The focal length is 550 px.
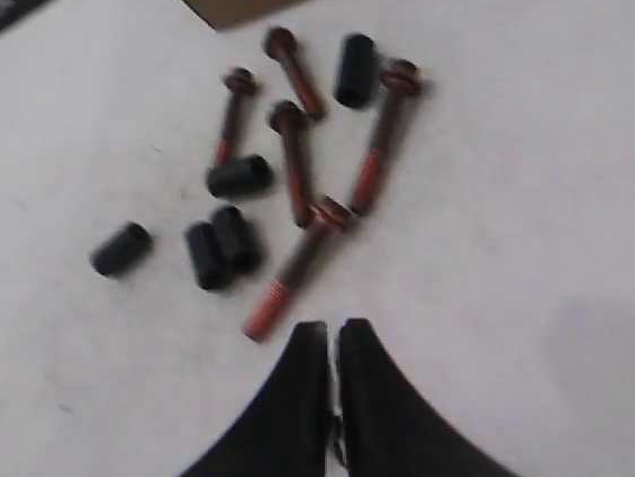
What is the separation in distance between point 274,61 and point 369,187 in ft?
0.450

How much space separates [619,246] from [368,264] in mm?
98

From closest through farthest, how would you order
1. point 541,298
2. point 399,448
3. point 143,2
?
point 399,448, point 541,298, point 143,2

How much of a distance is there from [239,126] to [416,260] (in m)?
0.159

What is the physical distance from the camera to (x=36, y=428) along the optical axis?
0.331 metres

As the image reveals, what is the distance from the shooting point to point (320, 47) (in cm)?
32.2

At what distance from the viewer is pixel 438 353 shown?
20.7 cm

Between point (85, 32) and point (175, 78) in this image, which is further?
point (85, 32)

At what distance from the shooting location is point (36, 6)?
2.307 feet

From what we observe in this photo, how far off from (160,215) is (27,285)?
13.3 cm

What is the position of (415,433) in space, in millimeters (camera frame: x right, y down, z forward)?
(14, 28, 81)

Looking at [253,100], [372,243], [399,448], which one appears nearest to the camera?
[399,448]

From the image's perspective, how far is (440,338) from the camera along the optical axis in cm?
20.9

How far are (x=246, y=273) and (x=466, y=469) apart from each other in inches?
8.46

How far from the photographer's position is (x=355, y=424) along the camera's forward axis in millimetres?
97

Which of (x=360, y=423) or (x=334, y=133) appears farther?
(x=334, y=133)

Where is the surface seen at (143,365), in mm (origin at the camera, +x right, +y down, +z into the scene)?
(-92, 67, 300)

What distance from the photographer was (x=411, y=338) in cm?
21.6

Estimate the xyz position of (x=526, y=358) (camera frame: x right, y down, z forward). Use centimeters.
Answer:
(7.1, 4.0, 18.9)

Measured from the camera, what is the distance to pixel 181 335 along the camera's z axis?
0.959 feet

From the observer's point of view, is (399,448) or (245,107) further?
(245,107)

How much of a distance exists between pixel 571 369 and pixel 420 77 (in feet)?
0.501

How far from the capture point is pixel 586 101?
0.211 metres
